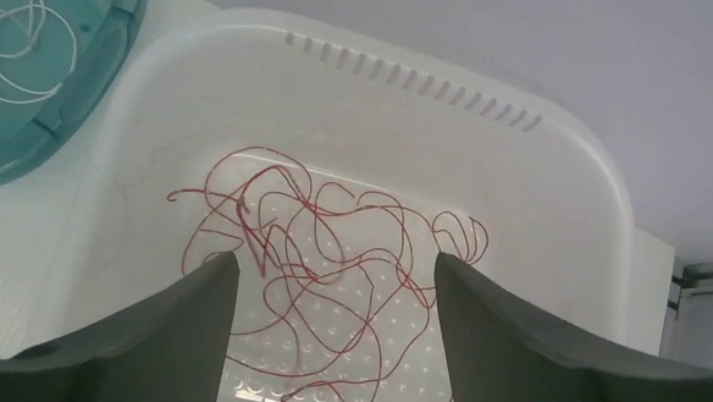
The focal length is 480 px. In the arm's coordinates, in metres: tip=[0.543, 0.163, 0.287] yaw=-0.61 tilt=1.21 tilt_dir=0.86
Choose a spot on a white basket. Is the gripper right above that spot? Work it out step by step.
White basket: at (371, 111)
Going straight down, the gripper lands at: (254, 336)
Offset right in the picture ~ 0.070 m
Offset up in the picture ~ 0.157 m
Picture right, in the arm's axes = (cos(yaw), sin(yaw)) = (cos(-0.61), sin(-0.61)) = (0.820, -0.573)
Picture up, in the arm's axes = (-sin(yaw), cos(yaw)) = (0.573, 0.820)
Move = offset right * picture right + offset up * picture up = 0.070 * (0.820, -0.573) + 0.157 * (0.573, 0.820) = (0.147, 0.089) m
New position = tip + move = (0.543, 0.163) + (0.147, 0.089) = (0.690, 0.252) m
Length of the move = sqrt(0.147**2 + 0.089**2) = 0.172 m
Lined up (within 0.02 m)? 0.172 >= 0.02, so no
